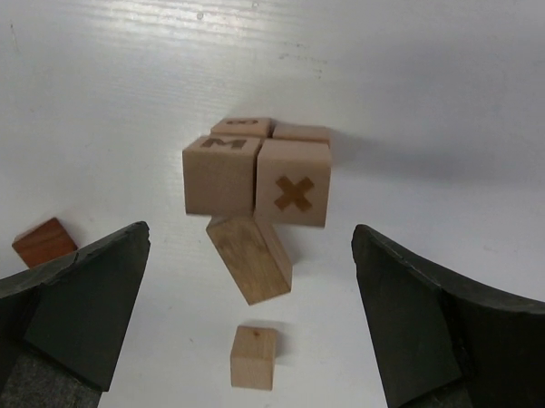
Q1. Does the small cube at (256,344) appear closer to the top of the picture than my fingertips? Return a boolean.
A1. False

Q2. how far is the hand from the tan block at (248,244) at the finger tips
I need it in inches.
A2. Approx. 2.5 inches

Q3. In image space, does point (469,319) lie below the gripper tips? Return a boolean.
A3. True

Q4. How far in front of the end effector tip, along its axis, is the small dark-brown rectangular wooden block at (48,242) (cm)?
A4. Approx. 4.3 centimeters

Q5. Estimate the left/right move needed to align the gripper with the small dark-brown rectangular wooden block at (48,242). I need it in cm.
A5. 14.0 centimeters to the left

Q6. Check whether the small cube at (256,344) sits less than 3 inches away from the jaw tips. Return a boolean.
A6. False

